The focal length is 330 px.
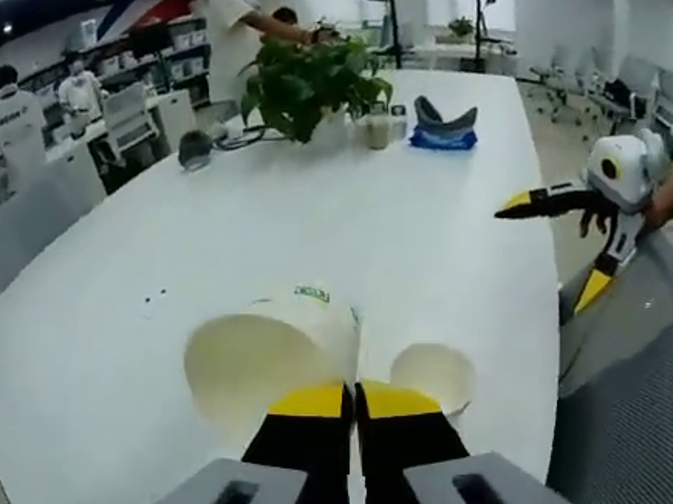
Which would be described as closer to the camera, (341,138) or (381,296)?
(381,296)

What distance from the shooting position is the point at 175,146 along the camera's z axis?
2.771 metres

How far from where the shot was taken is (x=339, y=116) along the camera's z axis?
819mm

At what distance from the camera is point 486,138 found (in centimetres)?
83.0

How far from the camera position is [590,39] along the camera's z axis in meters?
2.980

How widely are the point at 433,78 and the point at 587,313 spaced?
1.571m

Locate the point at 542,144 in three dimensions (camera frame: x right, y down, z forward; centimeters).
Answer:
(190.6, -96.6, 247.6)

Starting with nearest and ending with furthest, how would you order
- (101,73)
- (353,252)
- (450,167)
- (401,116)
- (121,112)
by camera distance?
(353,252) < (450,167) < (401,116) < (121,112) < (101,73)

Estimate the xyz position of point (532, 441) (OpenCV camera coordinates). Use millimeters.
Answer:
(202, 206, 257)

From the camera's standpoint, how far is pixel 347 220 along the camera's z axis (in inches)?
23.77

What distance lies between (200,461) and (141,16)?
6.455 meters

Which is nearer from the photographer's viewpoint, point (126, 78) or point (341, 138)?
point (341, 138)

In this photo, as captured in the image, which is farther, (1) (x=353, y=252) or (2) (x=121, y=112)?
(2) (x=121, y=112)

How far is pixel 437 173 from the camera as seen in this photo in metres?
0.699

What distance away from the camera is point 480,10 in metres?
2.072

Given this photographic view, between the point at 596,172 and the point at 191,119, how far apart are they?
333.6 centimetres

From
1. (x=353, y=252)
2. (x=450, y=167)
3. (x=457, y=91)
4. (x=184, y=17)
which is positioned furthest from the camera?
(x=184, y=17)

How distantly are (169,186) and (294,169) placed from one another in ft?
1.279

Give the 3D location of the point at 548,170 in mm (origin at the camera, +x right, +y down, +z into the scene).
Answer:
(1663, -611, 2122)

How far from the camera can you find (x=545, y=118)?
3.013 metres

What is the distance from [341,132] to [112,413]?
2.738 ft

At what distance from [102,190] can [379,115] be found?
8.456 feet

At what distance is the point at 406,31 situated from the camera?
4112mm
